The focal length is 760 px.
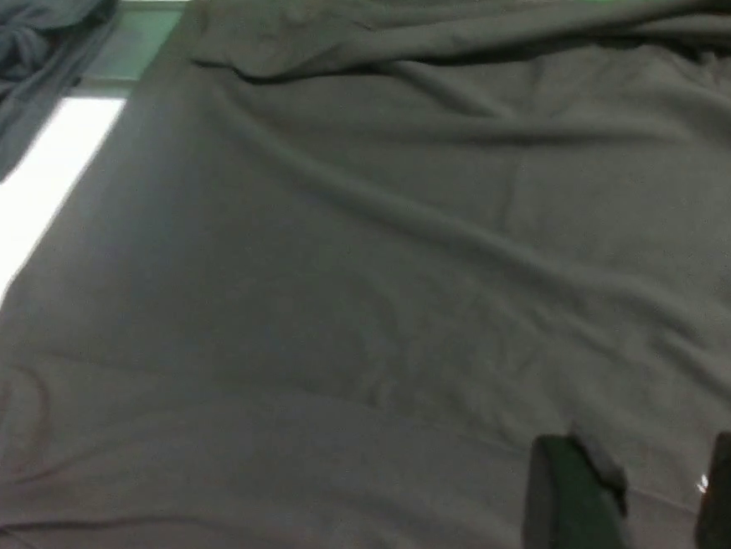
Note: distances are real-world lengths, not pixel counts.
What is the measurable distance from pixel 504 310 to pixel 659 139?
0.153 meters

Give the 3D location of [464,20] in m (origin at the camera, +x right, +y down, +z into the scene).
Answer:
(0.072, -0.184, 0.558)

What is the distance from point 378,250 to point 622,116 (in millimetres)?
180

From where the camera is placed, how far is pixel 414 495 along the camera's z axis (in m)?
0.393

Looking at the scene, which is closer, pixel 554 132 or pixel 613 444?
pixel 613 444

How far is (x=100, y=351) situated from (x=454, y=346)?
0.750 feet

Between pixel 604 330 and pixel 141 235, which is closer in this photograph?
pixel 604 330

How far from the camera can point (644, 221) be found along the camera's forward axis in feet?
1.490

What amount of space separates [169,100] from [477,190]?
0.881 ft

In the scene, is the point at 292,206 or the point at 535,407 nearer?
the point at 535,407

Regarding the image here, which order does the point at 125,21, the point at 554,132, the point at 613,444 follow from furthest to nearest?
the point at 125,21 → the point at 554,132 → the point at 613,444

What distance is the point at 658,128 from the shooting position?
0.485 metres

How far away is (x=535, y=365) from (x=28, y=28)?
0.495 meters

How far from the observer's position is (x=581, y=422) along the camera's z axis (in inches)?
15.66

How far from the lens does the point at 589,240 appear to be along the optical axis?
0.455m

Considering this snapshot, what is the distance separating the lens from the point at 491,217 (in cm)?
47.9

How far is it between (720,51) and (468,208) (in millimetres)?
196

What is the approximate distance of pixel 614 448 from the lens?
386mm

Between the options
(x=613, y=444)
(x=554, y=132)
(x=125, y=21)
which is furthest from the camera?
(x=125, y=21)

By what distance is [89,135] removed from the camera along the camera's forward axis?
61.2cm

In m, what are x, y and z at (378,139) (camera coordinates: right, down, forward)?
(0.009, -0.095, 0.535)

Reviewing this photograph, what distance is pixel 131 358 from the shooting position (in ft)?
1.577

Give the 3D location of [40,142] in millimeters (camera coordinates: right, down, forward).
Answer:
(-264, -108, 622)
